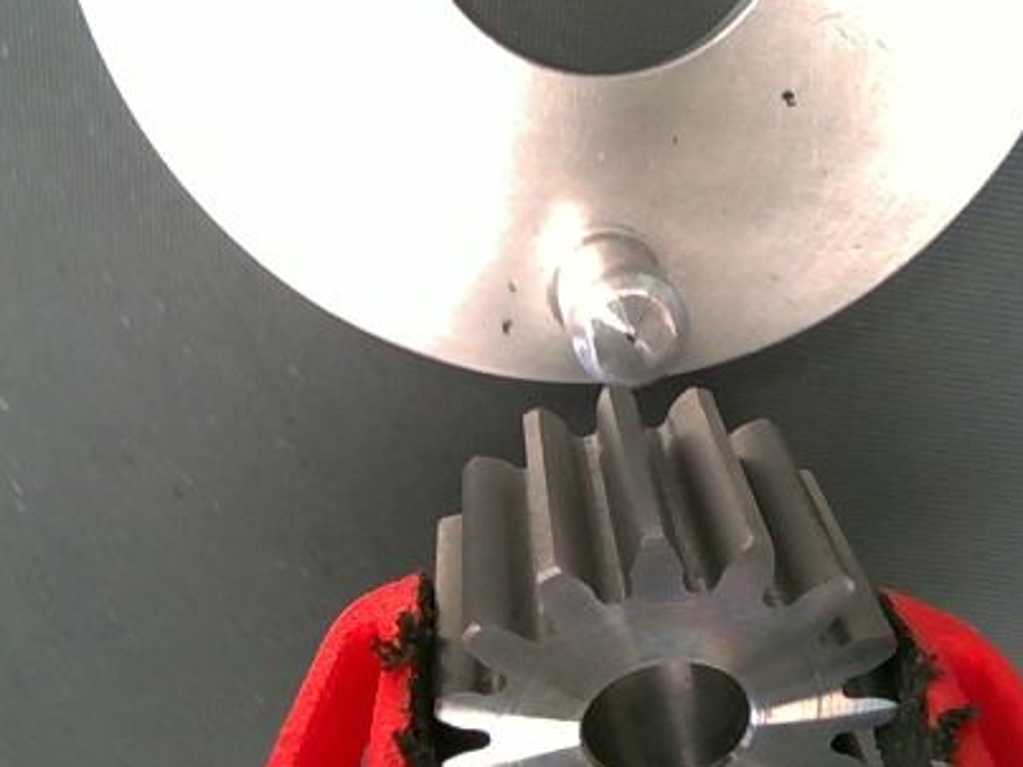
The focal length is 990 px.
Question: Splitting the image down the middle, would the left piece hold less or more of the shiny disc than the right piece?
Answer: More

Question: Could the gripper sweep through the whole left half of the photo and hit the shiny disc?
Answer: Yes

